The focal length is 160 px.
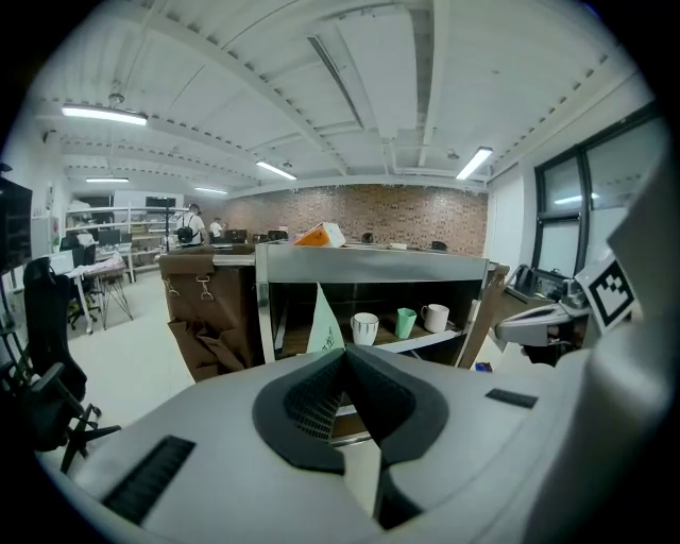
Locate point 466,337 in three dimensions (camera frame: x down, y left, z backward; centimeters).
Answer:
(28.3, -52.4, -54.7)

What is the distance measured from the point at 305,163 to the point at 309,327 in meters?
3.922

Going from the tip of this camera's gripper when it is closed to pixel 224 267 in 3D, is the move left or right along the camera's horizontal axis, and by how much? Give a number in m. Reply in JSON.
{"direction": "left", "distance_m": 0.257}

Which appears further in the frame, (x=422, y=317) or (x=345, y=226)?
(x=345, y=226)

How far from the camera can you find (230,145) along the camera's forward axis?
222.1 cm

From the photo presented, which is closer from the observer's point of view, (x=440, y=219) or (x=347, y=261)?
(x=347, y=261)

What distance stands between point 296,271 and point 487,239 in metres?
4.517

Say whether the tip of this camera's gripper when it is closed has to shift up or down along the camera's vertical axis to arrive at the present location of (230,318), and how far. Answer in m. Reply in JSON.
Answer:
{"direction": "down", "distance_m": 0.059}

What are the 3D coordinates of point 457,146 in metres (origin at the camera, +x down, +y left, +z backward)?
(-2.115, -1.959, -1.971)

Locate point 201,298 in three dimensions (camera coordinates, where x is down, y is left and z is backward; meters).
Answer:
(0.065, 0.328, -0.301)

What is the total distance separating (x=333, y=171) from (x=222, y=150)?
8.185 ft

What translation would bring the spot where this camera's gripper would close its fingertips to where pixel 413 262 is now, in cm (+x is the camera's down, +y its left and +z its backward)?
(-7.2, -17.2, -27.4)

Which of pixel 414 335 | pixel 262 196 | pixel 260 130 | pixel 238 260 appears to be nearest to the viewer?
pixel 238 260

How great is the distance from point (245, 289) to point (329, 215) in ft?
12.761

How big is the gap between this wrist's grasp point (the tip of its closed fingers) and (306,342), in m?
0.418

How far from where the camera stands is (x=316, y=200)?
3953 mm

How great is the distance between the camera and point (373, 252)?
13.83 inches

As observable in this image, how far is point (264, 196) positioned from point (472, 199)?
18.170 feet

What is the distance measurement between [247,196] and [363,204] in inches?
142.85

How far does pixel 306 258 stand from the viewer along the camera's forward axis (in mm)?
321

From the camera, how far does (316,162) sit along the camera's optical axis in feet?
10.631

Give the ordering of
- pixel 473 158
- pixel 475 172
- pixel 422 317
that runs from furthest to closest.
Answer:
pixel 475 172
pixel 473 158
pixel 422 317

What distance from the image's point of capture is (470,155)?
2118 mm

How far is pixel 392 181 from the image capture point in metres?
3.403

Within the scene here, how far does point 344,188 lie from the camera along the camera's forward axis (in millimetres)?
3745

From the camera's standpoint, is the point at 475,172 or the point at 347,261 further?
the point at 475,172

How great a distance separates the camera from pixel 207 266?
11.05 inches
